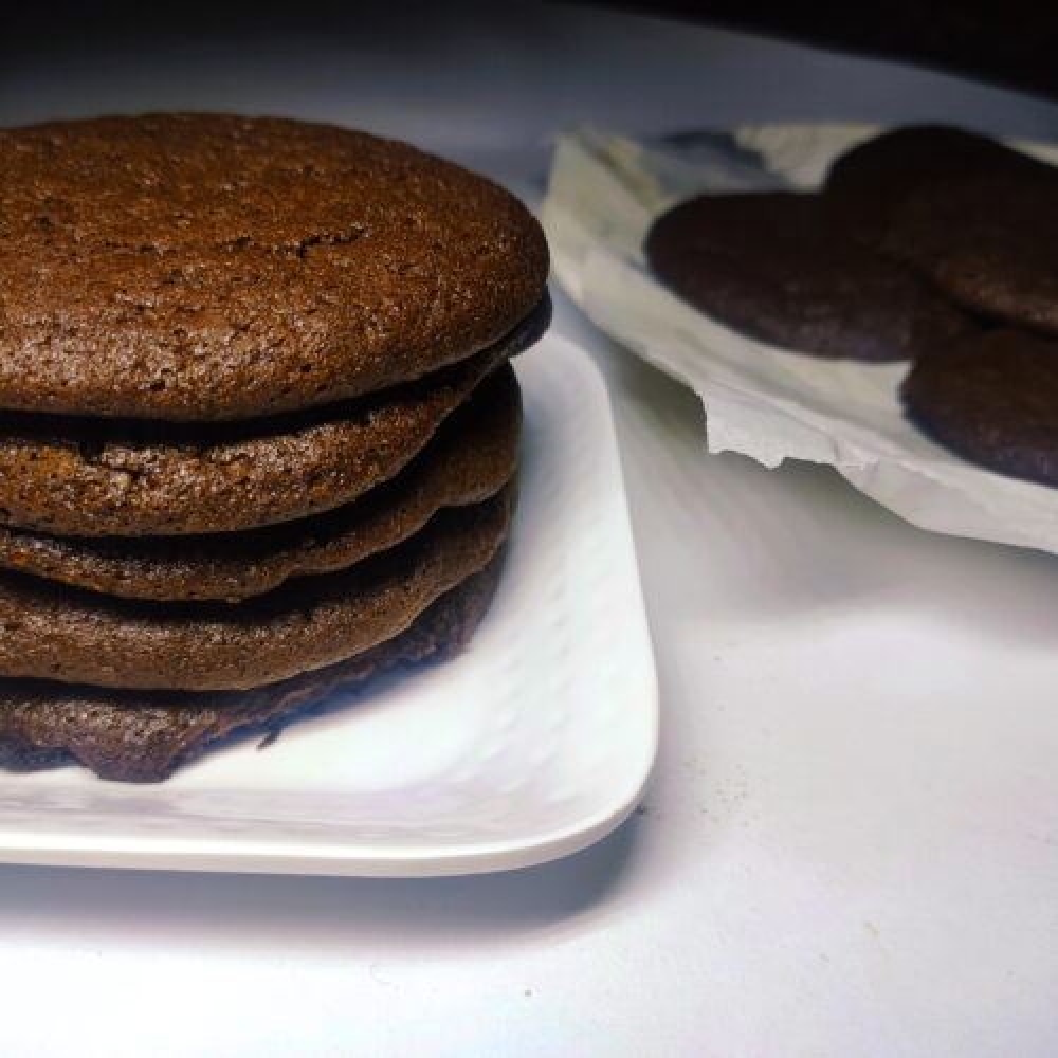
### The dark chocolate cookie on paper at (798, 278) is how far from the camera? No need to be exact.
50 centimeters

